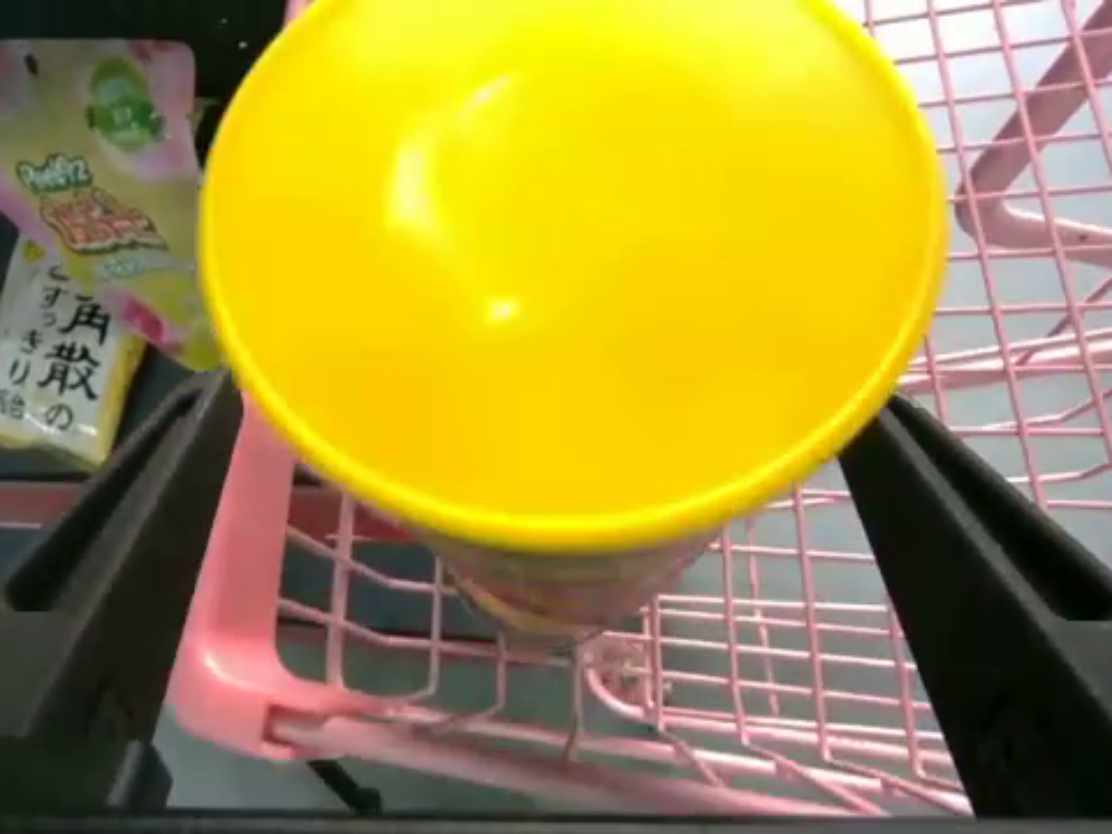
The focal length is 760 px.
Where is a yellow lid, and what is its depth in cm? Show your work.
Location: (568, 255)
Edge pixels: (202, 274), (944, 274)
Apparent size = 944 − 202 = 742 px
Physical size ≈ 6.4 cm
Distance from the camera = focal length × physical size ÷ apparent size = 760 × 6.4 ÷ 742 = 6.6 cm
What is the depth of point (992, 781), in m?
0.083
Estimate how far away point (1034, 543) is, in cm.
8.5
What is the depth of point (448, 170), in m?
0.076
